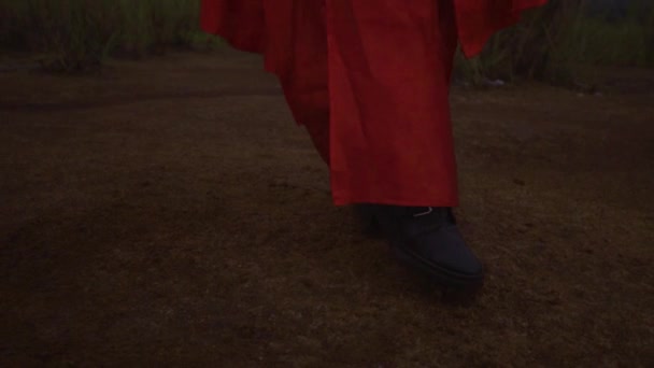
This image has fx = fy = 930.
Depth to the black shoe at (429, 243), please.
167 cm

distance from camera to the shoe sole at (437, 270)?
164 cm

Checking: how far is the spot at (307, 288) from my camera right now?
170 cm

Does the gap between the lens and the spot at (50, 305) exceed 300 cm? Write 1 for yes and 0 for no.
0

